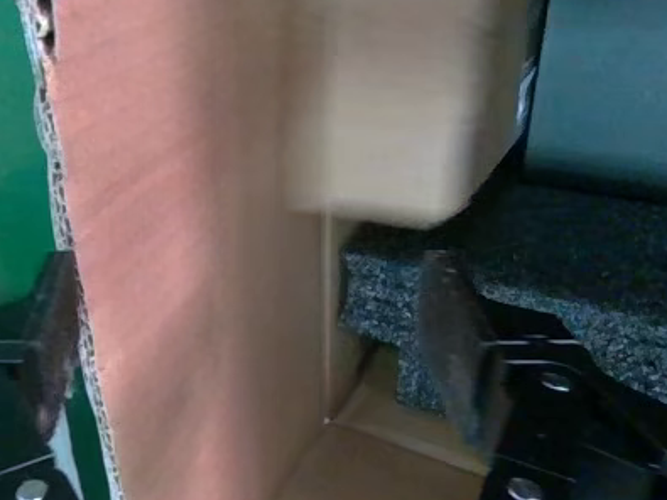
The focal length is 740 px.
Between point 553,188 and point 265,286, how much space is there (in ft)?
0.578

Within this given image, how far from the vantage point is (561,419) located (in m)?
0.119

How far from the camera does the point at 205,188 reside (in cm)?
20.8

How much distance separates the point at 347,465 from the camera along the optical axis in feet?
1.061

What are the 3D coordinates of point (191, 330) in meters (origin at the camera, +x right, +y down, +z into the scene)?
(-0.043, 0.024, 0.217)

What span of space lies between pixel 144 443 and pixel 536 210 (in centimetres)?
20.9

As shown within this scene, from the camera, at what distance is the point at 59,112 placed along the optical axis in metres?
0.144

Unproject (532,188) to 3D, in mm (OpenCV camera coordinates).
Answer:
(89, -28, 363)

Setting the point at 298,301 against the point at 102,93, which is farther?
the point at 298,301

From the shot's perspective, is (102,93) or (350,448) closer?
(102,93)

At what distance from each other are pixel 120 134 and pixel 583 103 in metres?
0.249

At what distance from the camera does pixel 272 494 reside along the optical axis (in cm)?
30.2

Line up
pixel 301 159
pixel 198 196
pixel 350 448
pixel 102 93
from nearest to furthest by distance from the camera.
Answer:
pixel 102 93, pixel 198 196, pixel 301 159, pixel 350 448

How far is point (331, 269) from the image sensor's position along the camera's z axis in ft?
1.039

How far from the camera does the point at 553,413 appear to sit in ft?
0.393

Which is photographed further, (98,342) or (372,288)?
(372,288)

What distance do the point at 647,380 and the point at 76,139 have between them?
225 millimetres

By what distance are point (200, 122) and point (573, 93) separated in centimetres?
21.2

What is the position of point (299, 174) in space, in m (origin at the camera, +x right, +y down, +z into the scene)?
(-0.013, -0.027, 0.271)

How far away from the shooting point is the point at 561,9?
1.119 ft

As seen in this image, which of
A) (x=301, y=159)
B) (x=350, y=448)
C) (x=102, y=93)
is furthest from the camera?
(x=350, y=448)

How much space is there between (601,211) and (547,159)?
0.041 m

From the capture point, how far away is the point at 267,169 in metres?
0.244
